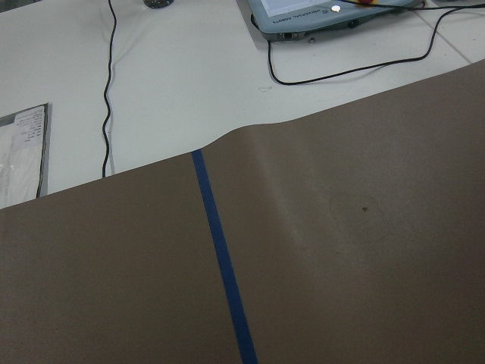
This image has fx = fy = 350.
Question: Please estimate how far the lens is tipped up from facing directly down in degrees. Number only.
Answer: 35

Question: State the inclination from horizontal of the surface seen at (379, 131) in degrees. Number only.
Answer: 0

